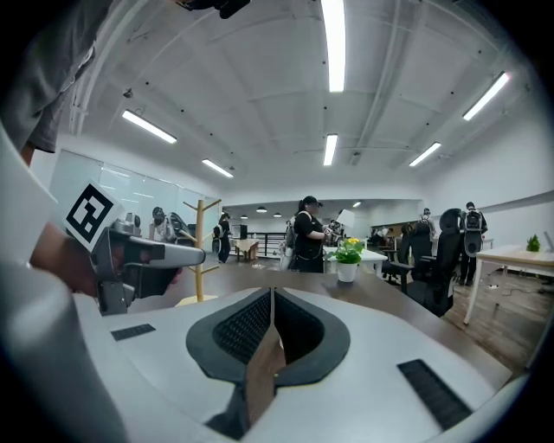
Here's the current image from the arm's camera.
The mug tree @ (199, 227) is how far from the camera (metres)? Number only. 0.35
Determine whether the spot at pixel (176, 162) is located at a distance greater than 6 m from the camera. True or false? false
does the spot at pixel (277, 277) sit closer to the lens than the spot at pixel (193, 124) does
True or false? true
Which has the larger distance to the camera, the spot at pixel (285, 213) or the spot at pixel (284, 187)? spot at pixel (285, 213)
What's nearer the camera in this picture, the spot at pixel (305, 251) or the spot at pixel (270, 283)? spot at pixel (270, 283)
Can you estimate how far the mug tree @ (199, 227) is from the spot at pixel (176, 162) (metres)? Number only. 4.21
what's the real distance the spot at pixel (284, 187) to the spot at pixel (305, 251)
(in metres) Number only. 3.48
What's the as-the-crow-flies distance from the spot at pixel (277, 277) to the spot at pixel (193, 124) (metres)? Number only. 3.86
